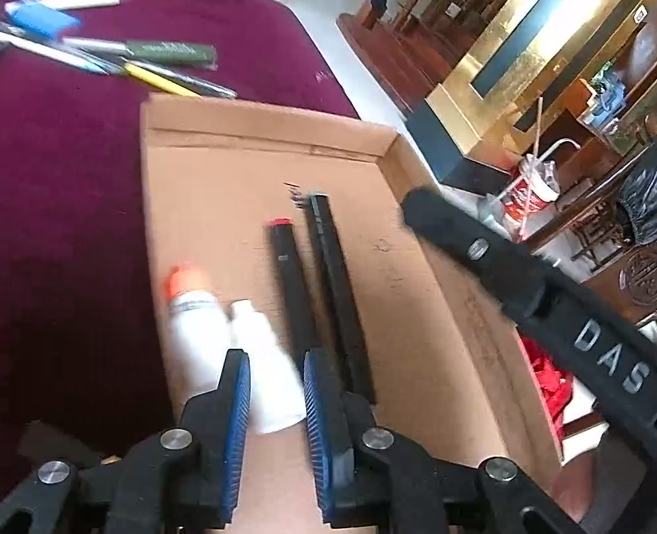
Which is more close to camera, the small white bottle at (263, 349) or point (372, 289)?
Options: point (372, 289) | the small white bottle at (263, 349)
the small white bottle at (263, 349)
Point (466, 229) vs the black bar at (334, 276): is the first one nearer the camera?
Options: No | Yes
Yes
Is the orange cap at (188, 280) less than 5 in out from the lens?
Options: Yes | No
No
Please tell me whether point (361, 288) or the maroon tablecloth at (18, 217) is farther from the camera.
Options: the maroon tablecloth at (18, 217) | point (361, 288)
point (361, 288)
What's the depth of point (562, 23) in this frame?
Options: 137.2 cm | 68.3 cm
137.2 cm
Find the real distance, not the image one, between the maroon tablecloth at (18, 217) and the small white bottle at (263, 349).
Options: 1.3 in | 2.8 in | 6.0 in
6.0 in
